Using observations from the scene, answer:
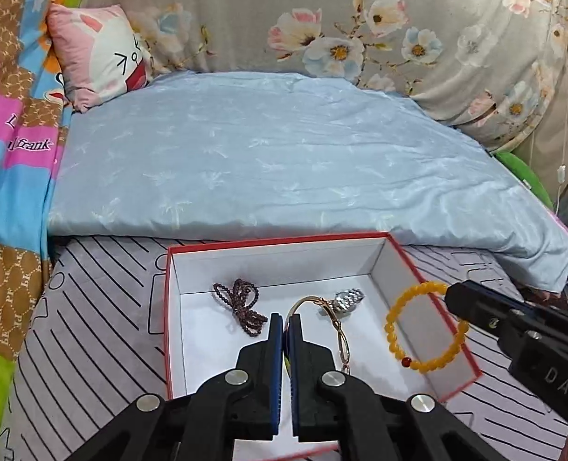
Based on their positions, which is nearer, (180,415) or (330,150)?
(180,415)

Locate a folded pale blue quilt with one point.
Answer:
(285,154)

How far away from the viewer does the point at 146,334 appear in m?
0.23

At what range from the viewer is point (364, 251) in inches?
11.99

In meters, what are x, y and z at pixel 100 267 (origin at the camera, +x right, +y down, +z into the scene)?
(-0.210, 0.039, 0.279)

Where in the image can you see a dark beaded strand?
[238,303]

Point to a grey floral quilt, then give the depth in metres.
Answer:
[332, 5], 0.734 metres

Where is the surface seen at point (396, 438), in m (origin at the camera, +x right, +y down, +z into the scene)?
(0.032, 0.057, 0.060)

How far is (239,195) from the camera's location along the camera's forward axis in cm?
36.1

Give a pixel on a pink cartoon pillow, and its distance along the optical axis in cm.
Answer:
[103,56], 55.8 cm

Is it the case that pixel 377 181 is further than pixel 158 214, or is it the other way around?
pixel 377 181

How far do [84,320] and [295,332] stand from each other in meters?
0.24

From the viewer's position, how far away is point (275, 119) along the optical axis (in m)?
0.62

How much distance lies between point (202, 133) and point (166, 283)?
0.37 m

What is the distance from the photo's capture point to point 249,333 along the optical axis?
9.84 inches

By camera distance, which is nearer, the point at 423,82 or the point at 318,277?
the point at 318,277

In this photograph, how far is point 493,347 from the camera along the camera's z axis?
0.844 ft

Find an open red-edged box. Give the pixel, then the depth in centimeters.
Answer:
(430,308), 23.6 centimeters

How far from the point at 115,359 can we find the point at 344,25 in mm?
1076

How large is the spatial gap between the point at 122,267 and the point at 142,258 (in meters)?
0.03

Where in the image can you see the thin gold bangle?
(341, 335)

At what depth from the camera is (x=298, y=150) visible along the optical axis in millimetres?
493

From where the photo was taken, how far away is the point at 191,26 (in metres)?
0.75
